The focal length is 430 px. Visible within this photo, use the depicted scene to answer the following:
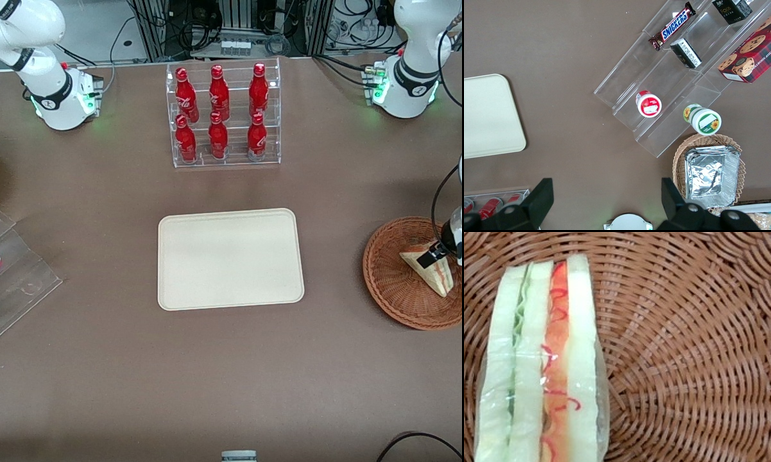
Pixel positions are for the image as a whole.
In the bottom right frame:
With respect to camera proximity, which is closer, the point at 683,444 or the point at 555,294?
the point at 555,294

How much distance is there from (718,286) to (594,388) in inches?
4.37

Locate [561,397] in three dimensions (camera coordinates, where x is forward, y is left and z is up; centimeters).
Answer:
(17.5, 2.3, -2.1)

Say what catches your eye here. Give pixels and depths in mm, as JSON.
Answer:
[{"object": "basket weave", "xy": [736, 379], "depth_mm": 258}, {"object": "sandwich", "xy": [537, 435], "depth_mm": 165}]

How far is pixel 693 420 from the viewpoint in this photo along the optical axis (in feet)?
0.855

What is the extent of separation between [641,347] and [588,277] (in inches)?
2.45

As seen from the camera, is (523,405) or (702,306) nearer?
(523,405)

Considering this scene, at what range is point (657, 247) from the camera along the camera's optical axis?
9.87 inches

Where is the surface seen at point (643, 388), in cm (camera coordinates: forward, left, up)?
(25.8, -1.5, -2.5)

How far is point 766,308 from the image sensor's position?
10.05 inches

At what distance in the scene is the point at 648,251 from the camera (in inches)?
9.86

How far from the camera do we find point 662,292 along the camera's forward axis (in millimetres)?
253

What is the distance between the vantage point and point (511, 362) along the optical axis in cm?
18.7

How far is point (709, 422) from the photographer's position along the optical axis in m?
0.259

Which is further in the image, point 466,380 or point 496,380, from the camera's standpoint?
point 466,380

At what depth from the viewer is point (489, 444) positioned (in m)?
0.165

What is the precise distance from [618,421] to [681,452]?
0.143ft
